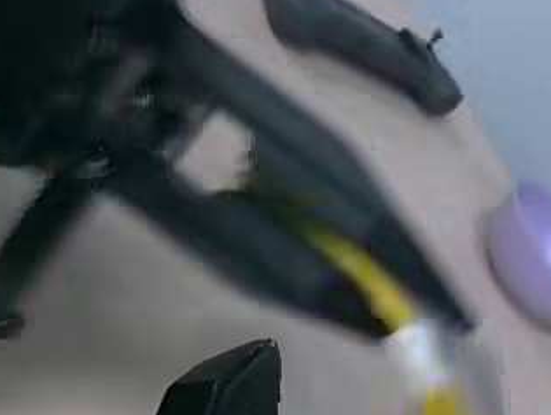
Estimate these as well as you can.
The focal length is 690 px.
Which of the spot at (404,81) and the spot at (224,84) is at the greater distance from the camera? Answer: The spot at (404,81).
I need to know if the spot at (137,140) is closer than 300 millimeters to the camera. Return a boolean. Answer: True
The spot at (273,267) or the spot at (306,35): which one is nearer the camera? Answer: The spot at (273,267).
